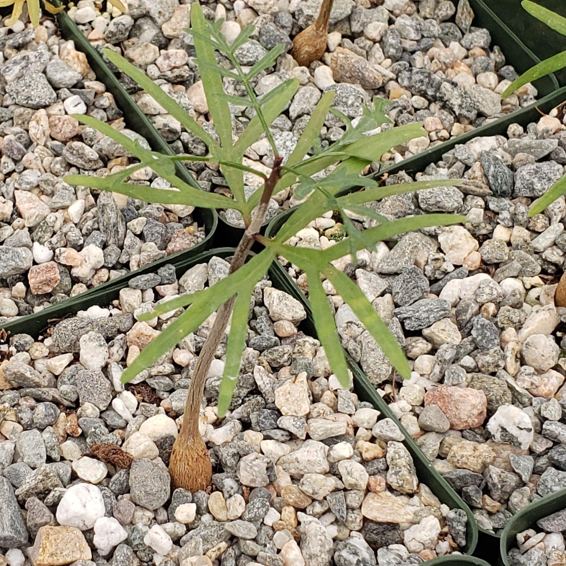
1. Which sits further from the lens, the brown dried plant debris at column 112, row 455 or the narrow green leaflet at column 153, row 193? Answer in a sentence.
Of the narrow green leaflet at column 153, row 193 and the brown dried plant debris at column 112, row 455, the more distant from the viewpoint is the brown dried plant debris.
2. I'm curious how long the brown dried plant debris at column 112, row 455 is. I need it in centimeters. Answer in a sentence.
In real life, the brown dried plant debris at column 112, row 455 is about 1.4 cm long.
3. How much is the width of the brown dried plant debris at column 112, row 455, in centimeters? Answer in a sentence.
Width-wise, the brown dried plant debris at column 112, row 455 comes in at 0.6 cm.
